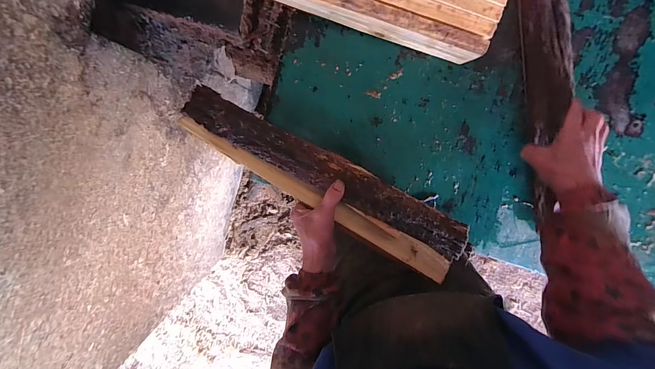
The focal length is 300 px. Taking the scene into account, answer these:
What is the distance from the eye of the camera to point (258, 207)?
136.3cm

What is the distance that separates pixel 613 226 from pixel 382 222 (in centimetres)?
29.2

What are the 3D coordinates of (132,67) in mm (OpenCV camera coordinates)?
(-314, -189, 491)

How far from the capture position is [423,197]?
0.535 m

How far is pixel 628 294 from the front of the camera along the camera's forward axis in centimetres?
35.0

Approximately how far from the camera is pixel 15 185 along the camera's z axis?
362mm

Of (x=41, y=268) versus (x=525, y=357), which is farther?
(x=41, y=268)

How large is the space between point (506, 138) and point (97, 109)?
2.118ft

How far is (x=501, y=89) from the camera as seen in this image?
1.661 ft

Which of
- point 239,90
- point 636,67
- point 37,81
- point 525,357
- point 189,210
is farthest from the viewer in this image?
point 239,90

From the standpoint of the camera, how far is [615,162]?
0.517 metres

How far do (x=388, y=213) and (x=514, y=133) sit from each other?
0.259m

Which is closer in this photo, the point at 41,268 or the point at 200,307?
the point at 41,268

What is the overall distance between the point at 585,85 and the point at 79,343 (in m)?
0.976

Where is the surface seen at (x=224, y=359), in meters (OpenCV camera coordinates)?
(-0.501, 0.845, 1.473)

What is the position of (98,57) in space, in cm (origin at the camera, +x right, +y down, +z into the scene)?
(-31.8, -17.6, 42.1)

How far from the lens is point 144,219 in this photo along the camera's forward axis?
654mm

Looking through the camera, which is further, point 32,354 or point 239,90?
point 239,90

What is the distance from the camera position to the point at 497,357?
27.4 centimetres

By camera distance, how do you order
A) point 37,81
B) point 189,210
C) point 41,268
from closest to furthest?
point 37,81 → point 41,268 → point 189,210

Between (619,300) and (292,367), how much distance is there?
405 millimetres

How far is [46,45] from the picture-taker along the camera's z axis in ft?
1.148

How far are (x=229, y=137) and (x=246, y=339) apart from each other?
131.1cm
